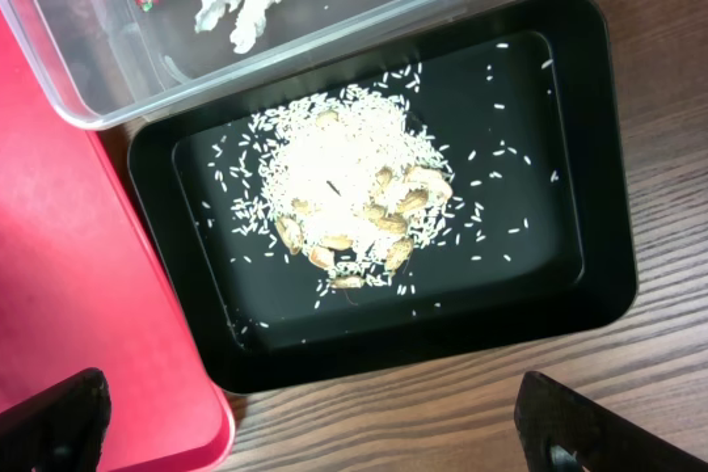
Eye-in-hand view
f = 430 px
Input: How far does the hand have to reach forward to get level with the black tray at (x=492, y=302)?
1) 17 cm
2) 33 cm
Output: 1)
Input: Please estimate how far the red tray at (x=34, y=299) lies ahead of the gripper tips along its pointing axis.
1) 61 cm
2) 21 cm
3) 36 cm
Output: 2)
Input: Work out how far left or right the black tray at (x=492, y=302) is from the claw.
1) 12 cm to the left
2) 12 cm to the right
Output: 2)
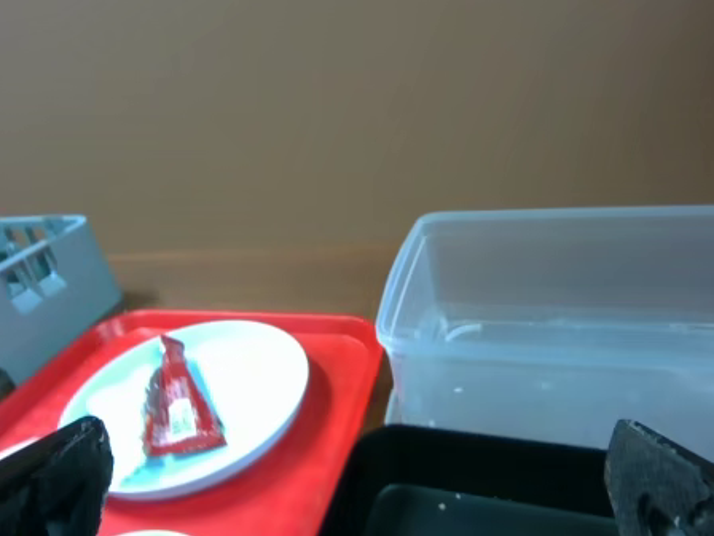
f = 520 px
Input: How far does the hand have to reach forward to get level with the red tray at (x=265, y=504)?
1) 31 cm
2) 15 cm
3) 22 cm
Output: 2)
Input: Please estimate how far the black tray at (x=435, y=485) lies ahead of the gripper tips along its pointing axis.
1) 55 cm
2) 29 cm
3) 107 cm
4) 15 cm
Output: 4)
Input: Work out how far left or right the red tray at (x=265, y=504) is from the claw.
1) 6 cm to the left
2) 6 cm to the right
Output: 1)
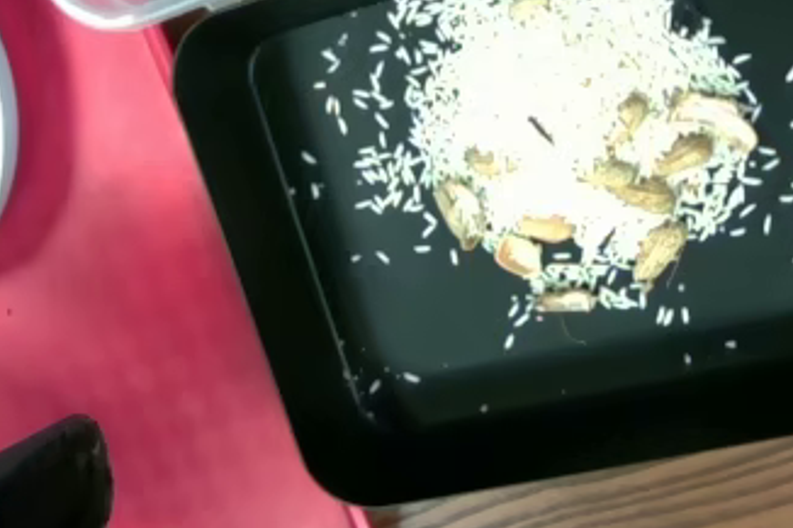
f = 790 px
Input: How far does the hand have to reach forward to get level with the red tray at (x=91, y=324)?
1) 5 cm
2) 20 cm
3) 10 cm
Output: 2)
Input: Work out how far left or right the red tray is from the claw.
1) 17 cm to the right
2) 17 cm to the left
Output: 2)
